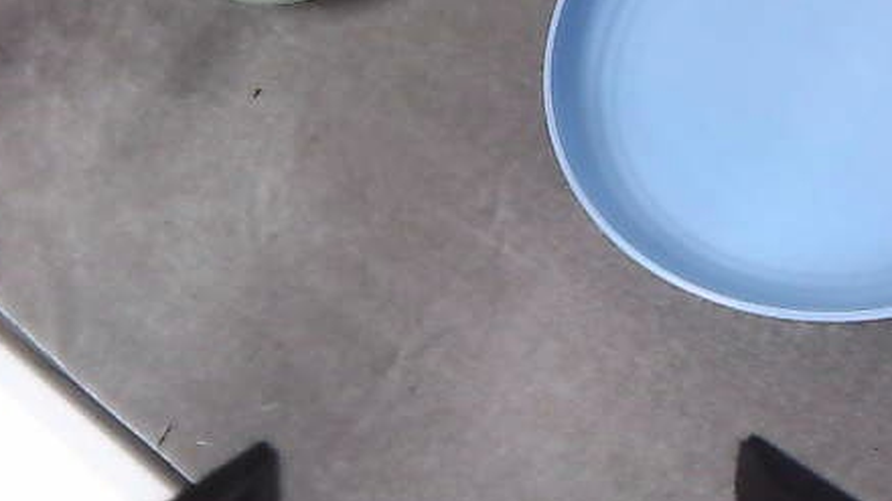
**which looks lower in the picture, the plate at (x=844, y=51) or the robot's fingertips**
The robot's fingertips

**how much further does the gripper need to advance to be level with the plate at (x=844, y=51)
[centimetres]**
22.8 centimetres

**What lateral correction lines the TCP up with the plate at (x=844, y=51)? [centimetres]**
Right by 12.1 centimetres

